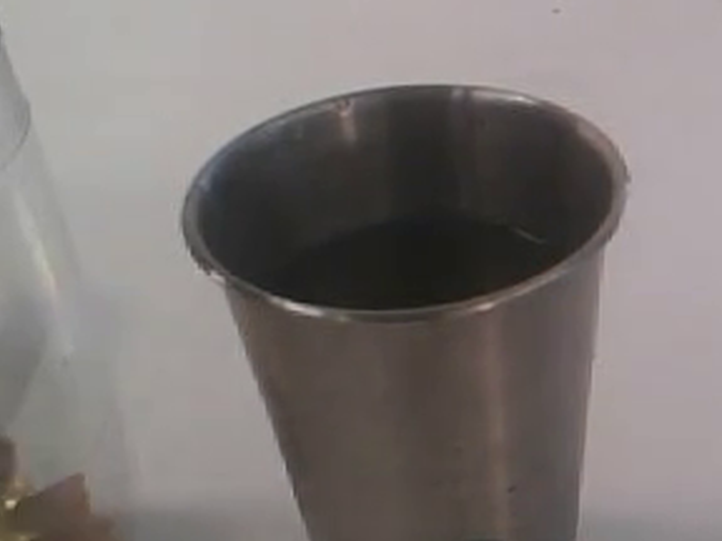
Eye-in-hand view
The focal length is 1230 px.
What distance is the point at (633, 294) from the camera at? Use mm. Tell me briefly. Looks like 417 millimetres.
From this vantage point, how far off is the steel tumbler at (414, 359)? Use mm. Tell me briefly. 221 millimetres or so.
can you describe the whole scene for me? a brushed metal tumbler with a rolled rim stands on a plain, pale surface, and its inside looks dark. at the left edge there's part of something clear and see-through, with a brownish-gold bit in the bottom left corner. the picture is a little blurry and the lighting is dim.
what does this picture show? a steel tumbler on a plain pale surface, with part of a clear see-through object at the left edge.
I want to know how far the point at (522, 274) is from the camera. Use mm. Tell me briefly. Approximately 285 millimetres.
